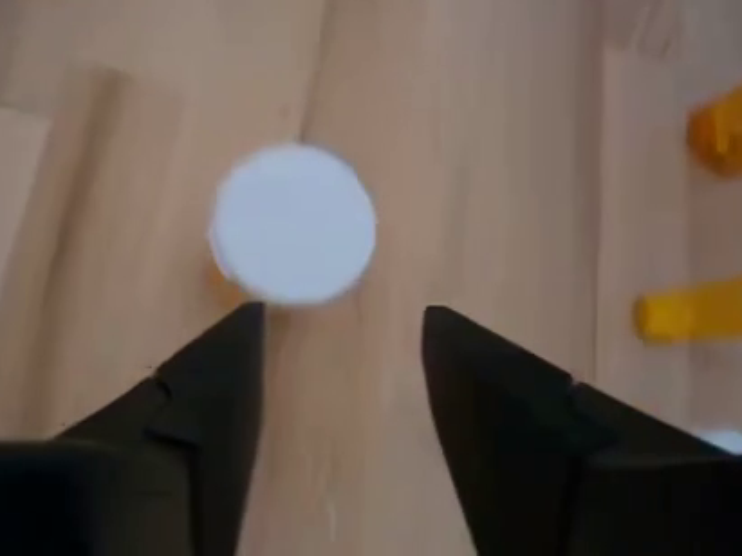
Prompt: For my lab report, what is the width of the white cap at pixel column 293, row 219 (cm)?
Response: 4.6 cm

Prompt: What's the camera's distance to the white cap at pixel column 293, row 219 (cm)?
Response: 16.3 cm

